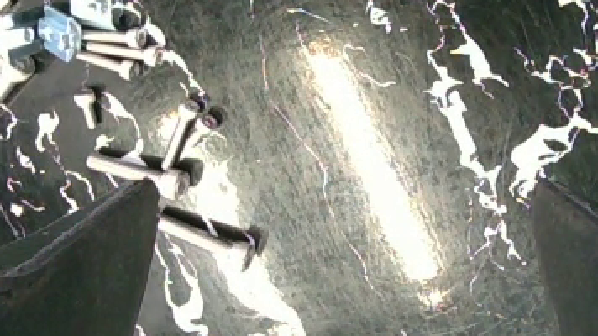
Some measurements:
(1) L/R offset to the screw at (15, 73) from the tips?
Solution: Left 14.1 cm.
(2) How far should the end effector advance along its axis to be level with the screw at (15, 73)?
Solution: About 11.3 cm.
